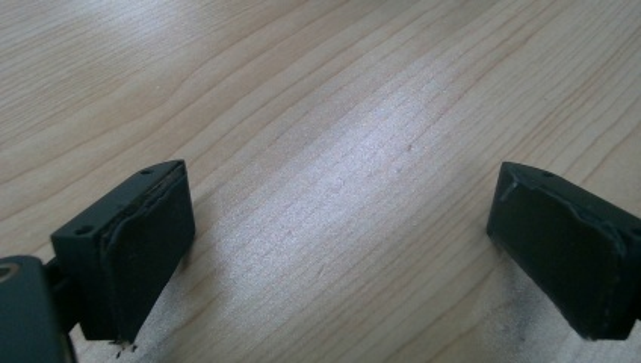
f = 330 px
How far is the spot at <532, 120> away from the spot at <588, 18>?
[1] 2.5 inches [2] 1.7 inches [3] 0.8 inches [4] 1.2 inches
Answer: 1
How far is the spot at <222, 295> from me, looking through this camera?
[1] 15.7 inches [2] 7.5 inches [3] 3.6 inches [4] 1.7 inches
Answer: 3
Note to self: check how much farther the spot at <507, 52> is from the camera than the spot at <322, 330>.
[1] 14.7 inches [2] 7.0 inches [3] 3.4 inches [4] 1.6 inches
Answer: 4
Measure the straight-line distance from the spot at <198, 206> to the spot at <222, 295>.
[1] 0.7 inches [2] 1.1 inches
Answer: 2
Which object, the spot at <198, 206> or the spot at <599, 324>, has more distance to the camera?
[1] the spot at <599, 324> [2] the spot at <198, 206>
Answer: 2
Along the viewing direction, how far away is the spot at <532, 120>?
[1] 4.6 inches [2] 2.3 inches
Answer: 1
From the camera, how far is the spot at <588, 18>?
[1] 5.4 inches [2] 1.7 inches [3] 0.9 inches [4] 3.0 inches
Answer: 1
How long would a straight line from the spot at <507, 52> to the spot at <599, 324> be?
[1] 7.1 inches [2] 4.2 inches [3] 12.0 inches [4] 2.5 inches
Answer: 2
